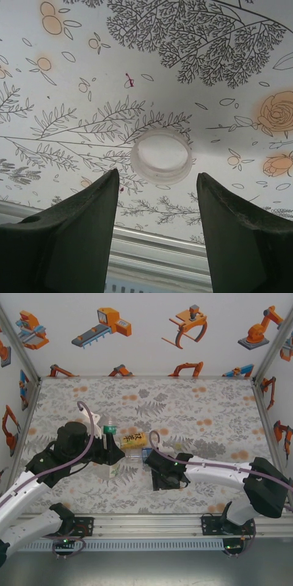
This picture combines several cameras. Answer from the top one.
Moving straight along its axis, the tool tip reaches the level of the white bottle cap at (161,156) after 2.3 cm.
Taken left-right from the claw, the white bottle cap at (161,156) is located 0.2 cm to the right.
